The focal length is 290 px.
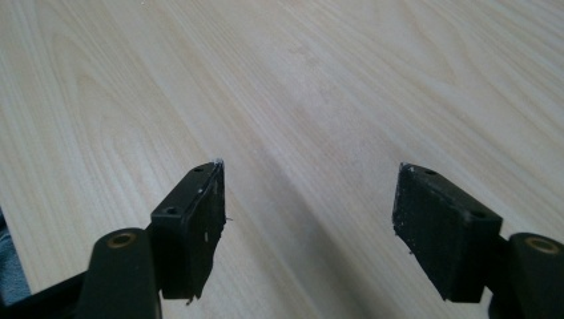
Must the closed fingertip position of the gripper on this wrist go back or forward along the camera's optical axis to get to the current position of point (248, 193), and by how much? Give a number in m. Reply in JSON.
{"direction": "forward", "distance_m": 0.033}

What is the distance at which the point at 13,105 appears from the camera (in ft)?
0.577

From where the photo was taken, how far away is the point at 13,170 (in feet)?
0.531

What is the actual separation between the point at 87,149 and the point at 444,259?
0.584 ft

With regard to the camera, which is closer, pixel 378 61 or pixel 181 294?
pixel 181 294

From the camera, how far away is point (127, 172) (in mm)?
155

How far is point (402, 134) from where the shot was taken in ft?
0.481

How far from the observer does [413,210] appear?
0.084 metres

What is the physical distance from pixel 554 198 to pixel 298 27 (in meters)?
0.156

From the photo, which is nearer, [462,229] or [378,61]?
[462,229]

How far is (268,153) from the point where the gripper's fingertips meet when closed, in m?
0.043

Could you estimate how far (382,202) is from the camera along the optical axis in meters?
0.137

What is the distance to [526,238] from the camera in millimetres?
63

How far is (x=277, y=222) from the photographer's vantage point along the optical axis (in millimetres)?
139

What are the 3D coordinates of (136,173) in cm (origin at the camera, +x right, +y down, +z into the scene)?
(-7.8, 0.7, 15.5)

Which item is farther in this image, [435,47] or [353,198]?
[435,47]

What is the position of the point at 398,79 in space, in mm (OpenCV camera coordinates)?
(64, -44, 157)

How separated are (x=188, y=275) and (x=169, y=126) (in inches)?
4.35

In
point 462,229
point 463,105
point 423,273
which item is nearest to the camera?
point 462,229

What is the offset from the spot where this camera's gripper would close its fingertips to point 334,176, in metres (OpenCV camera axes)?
(0.018, 0.000, 0.031)

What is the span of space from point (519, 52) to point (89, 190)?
0.243 m

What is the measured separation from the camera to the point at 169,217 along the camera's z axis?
6.6 cm

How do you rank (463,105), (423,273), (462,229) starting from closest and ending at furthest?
(462,229) < (423,273) < (463,105)

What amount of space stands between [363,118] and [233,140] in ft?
0.229

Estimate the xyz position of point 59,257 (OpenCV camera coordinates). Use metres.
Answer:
(-0.112, 0.049, 0.144)

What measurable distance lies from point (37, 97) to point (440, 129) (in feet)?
0.767

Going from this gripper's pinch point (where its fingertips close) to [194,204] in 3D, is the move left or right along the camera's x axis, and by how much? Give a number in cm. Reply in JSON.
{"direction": "left", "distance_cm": 3.1}
